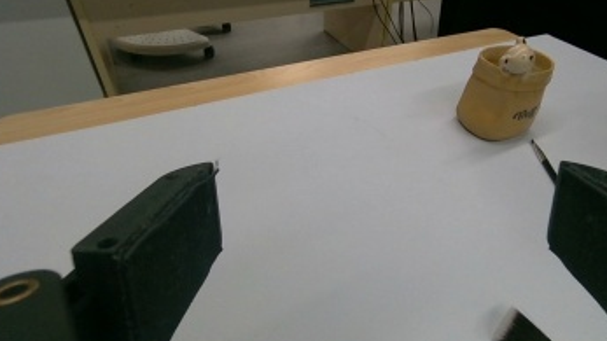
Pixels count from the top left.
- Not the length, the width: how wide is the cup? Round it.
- 0.07 m
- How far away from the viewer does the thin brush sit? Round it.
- 0.38 m
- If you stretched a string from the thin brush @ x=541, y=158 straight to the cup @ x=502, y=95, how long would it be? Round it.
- 0.08 m
